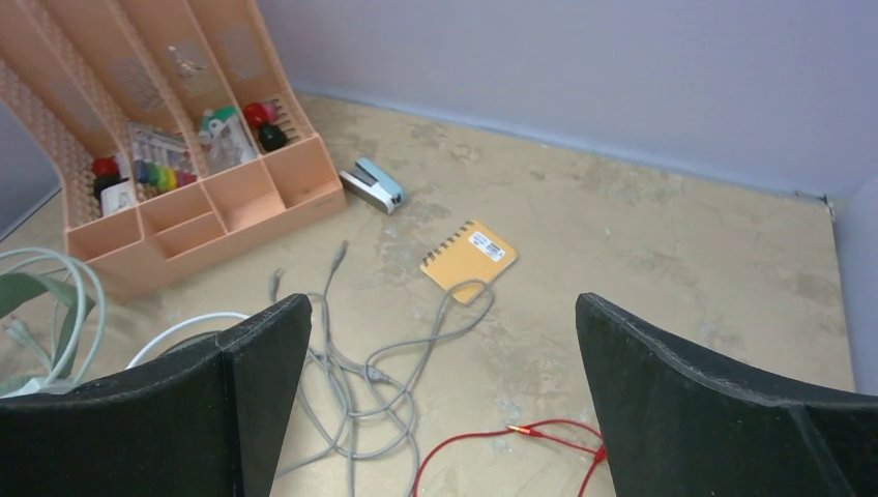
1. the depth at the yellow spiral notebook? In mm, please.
Around 588 millimeters
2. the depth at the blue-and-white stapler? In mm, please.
Around 652 millimeters
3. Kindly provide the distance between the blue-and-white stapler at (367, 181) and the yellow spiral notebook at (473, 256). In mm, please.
Around 196 millimeters
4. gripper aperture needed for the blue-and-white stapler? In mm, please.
Around 50 millimeters
